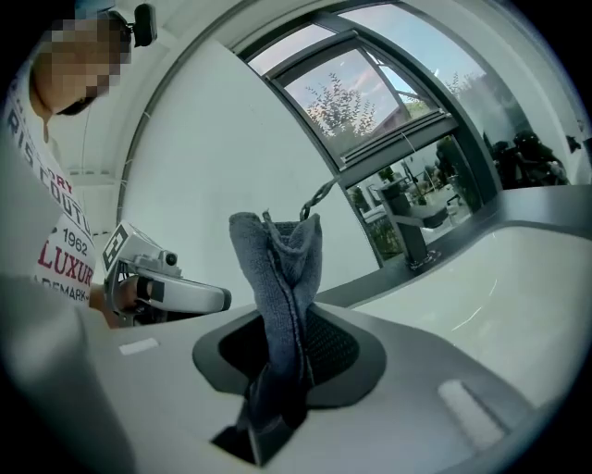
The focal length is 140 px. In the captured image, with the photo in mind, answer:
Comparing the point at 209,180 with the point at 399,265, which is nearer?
the point at 399,265

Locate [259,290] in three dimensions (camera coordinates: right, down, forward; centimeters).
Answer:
(-2.1, 3.5, 8.2)

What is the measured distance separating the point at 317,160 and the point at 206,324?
1.364 ft

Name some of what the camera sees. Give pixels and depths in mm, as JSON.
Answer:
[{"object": "grey cloth", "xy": [277, 268], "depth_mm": 88}]

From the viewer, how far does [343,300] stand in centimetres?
29.4

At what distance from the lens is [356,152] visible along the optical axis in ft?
1.850

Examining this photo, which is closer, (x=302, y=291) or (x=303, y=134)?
(x=302, y=291)

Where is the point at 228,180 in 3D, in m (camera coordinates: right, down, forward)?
(-0.250, -0.210, 0.487)

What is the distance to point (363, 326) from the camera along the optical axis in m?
0.063

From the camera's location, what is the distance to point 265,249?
90 millimetres

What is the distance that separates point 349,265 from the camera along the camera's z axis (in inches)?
14.76

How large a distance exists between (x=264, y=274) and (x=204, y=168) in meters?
0.663

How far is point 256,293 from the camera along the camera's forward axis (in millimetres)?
83

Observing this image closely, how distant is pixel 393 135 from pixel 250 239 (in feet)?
2.562

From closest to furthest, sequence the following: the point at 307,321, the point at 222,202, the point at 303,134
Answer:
1. the point at 307,321
2. the point at 303,134
3. the point at 222,202

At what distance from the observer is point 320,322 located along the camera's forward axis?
78mm

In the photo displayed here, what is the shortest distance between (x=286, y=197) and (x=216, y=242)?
0.363m

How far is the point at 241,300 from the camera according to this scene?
55.5 cm
